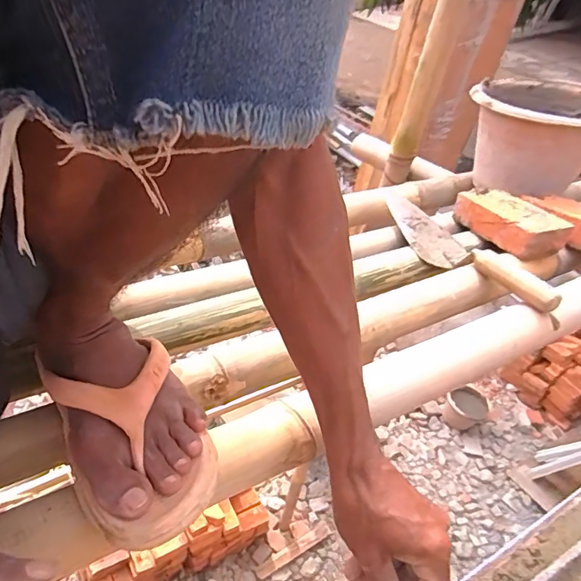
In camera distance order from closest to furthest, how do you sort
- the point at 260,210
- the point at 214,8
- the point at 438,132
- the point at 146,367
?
the point at 214,8, the point at 260,210, the point at 146,367, the point at 438,132

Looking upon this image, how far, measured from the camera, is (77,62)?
0.138 metres

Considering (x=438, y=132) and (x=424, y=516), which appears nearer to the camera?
(x=424, y=516)

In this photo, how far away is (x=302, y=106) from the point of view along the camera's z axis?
0.137 metres

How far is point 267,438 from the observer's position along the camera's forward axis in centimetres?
41.6

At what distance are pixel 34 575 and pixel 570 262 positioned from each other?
794 mm

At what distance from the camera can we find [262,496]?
2382mm

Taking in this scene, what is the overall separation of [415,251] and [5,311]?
22.24 inches

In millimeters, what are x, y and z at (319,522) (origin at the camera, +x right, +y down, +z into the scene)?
(136, 1202, 2360)

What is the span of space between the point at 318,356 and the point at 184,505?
0.144 m

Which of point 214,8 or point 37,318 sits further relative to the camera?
point 37,318

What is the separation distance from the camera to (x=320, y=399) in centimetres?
37.0

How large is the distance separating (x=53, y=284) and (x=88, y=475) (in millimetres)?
140

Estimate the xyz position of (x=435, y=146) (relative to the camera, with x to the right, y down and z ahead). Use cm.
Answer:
(45.7, -45.6, 164.1)

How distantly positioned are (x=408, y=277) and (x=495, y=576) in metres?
0.386

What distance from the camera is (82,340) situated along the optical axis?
0.359m

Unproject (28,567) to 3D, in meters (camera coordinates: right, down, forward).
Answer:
(-0.149, 0.158, 0.243)

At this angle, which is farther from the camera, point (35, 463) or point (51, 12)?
point (35, 463)

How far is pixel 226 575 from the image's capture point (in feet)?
6.858

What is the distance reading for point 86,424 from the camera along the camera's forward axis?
329mm

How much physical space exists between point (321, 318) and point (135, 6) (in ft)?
0.842

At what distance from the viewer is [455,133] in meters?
1.757

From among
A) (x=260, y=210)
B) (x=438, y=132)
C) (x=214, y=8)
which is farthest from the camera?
(x=438, y=132)
